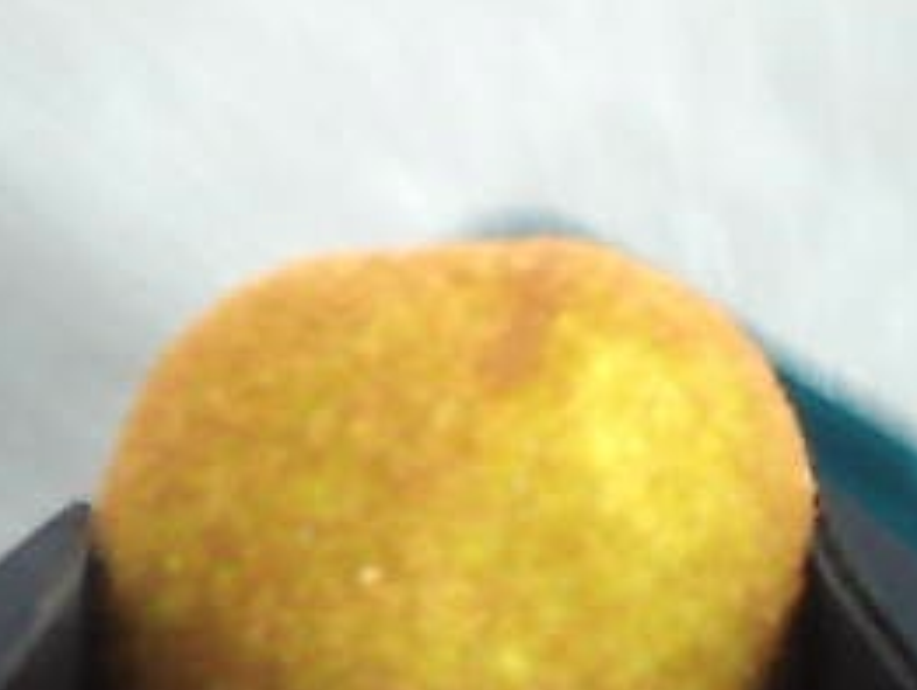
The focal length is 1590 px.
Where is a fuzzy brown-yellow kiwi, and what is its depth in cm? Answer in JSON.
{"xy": [453, 516], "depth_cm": 9.8}
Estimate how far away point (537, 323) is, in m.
0.11
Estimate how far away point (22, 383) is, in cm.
41.6
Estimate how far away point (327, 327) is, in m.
0.11
